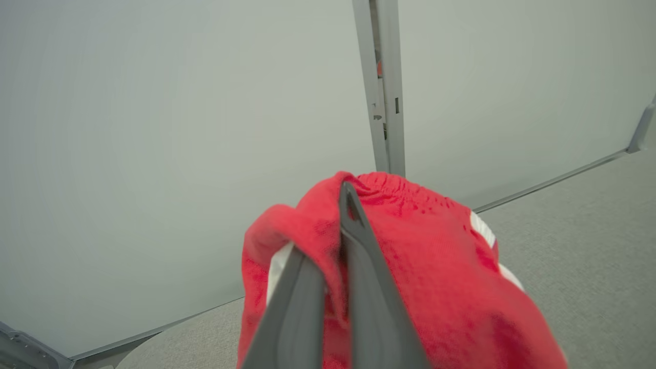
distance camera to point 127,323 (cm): 64
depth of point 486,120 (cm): 58
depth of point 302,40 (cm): 42
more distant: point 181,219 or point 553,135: point 553,135
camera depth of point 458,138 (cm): 59
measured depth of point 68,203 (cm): 48
